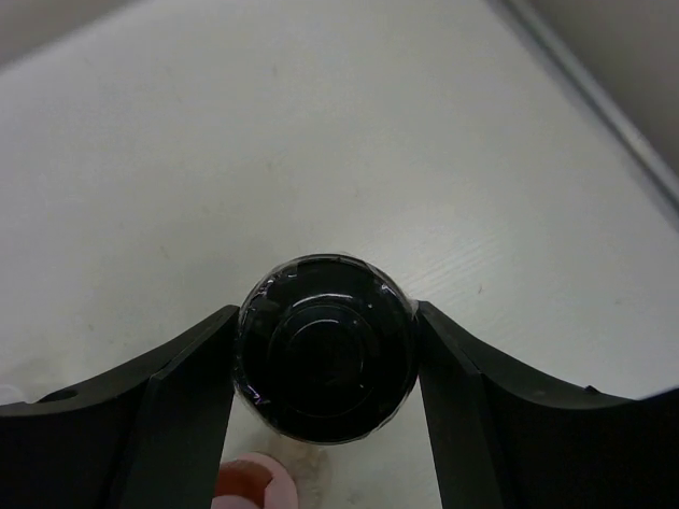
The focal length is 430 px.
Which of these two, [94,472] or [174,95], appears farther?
[174,95]

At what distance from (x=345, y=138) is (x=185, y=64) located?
163 mm

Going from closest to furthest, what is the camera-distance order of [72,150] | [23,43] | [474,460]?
[474,460], [72,150], [23,43]

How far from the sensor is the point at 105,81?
37.4 centimetres

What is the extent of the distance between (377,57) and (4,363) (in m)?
0.376

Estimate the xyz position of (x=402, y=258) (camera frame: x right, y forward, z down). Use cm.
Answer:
(4.6, 30.7, 0.3)

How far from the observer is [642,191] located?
305 mm

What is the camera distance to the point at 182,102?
36.0 cm

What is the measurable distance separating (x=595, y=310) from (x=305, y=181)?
228 mm

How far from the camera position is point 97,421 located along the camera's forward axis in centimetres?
6.2

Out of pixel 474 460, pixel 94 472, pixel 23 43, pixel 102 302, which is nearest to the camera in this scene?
pixel 94 472

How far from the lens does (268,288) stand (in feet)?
0.417

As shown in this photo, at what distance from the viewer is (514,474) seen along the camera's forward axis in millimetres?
64

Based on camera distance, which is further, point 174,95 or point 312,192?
point 174,95

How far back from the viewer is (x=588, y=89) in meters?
0.335

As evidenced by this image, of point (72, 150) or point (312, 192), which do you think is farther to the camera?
point (72, 150)

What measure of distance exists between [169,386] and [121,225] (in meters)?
0.288

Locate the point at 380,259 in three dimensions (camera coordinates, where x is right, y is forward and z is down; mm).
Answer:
(30, 308, 4)

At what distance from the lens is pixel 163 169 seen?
0.344m

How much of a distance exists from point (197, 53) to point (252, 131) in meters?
0.098

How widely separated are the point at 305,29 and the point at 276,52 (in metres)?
0.033

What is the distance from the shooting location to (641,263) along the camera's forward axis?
0.291m

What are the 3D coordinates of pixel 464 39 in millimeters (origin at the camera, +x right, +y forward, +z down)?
(105, 353, -180)
